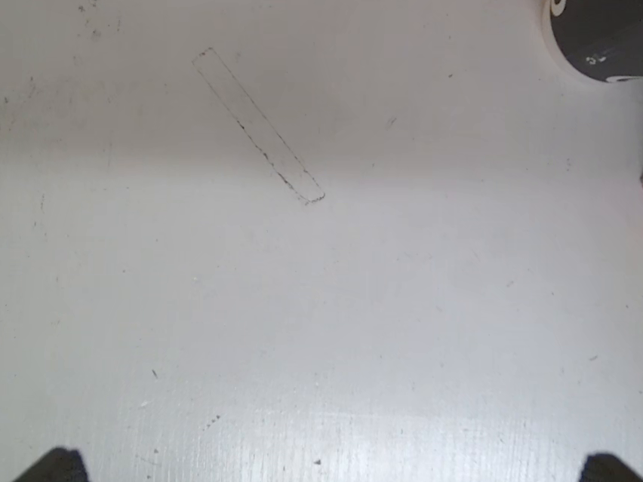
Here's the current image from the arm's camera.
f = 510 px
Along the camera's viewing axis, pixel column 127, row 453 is 25 cm out.
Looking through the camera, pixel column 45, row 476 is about 9 cm away.
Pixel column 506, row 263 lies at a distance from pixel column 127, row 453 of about 21 cm.
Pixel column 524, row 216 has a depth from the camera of 26 cm.
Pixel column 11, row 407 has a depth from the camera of 25 cm.
